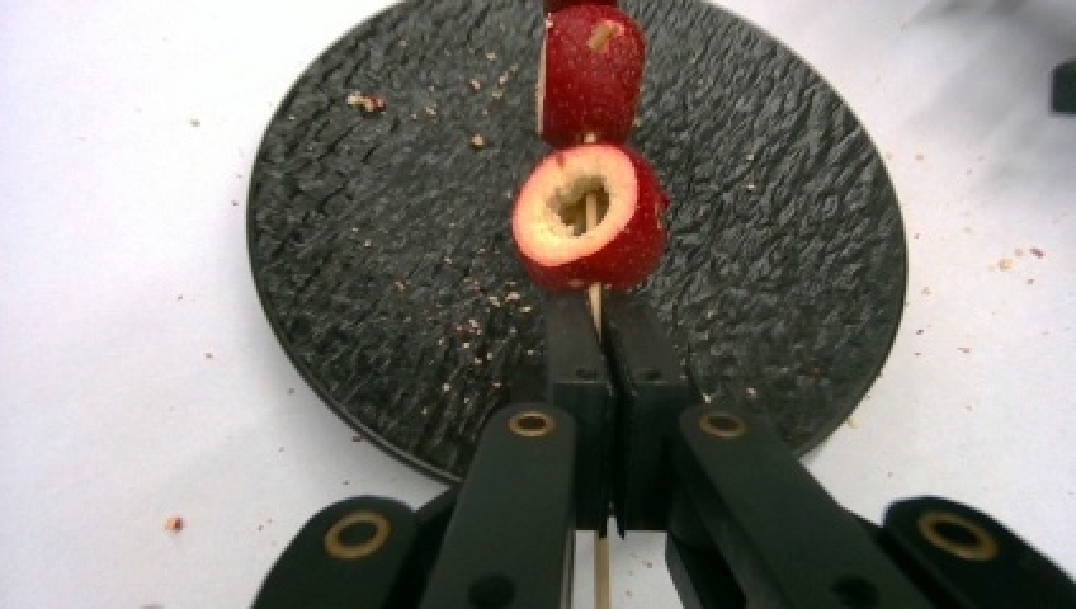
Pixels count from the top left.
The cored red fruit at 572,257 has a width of 2.8 centimetres.
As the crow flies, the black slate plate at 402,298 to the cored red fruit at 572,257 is 8.1 centimetres.
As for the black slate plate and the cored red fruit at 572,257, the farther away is the black slate plate.
